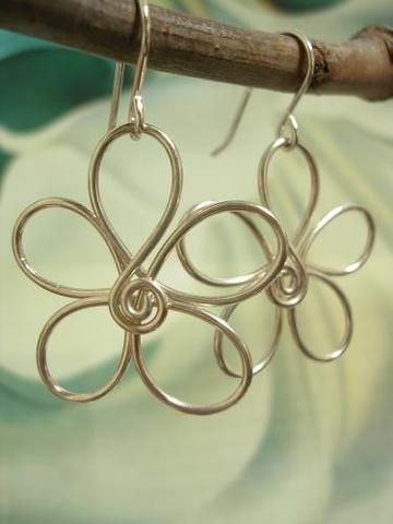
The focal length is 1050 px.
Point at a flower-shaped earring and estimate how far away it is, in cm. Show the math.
Location: (298, 245)
Edge pixels: (295, 32), (298, 346)
Span in pixels = sqrt((298 - 295)**2 + (346 - 32)**2) = 314 px
True span ~ 4.6 cm
Depth = focal length * true span / span in pixels = 1050 * 4.6 / 314 = 15.4 cm
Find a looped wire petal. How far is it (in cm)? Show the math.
Location: (224, 333)
Edge pixels: (145, 384), (247, 348)
Span in pixels = sqrt((247 - 145)**2 + (384 - 348)**2) = 108 px
True span ~ 1.4 cm
Depth = focal length * true span / span in pixels = 1050 * 1.4 / 108 = 13.6 cm
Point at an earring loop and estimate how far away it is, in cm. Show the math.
Location: (299, 93)
Edge pixels: (287, 147), (307, 36)
Span in pixels = sqrt((307 - 287)**2 + (147 - 36)**2) = 113 px
True span ~ 1.6 cm
Depth = focal length * true span / span in pixels = 1050 * 1.6 / 113 = 14.9 cm
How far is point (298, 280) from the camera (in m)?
0.155
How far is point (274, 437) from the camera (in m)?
0.201
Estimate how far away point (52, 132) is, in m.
0.196
